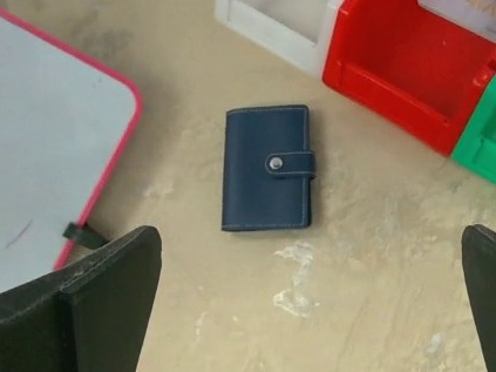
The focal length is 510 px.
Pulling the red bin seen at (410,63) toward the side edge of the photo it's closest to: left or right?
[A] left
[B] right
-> B
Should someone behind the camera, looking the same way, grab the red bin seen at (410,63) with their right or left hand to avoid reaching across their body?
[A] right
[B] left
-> A
